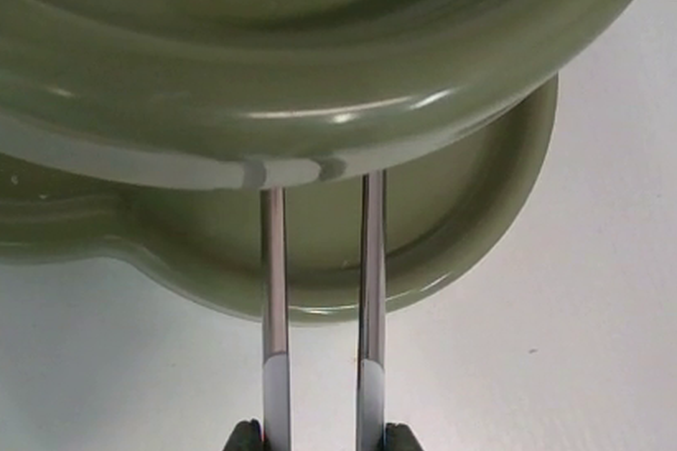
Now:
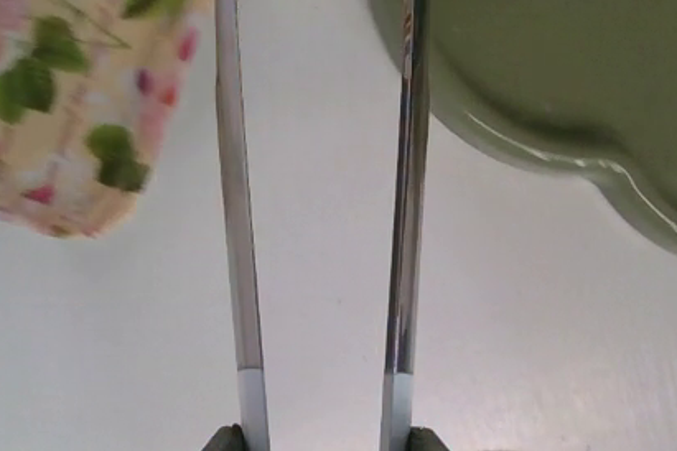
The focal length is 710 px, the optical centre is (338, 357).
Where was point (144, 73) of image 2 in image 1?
out of view
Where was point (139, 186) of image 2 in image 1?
out of view
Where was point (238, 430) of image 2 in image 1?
on the gripper
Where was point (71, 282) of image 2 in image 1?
out of view
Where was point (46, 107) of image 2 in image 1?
out of view
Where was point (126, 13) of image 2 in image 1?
out of view
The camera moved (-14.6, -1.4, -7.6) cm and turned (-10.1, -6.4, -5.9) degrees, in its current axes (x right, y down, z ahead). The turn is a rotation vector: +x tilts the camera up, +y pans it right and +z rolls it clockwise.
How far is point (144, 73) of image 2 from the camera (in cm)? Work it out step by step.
Match in image 1: out of view, so can't triangulate
Depth by eye: about 23.2 cm
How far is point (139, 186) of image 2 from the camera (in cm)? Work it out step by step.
Match in image 1: out of view, so can't triangulate
Depth by eye: about 22.7 cm
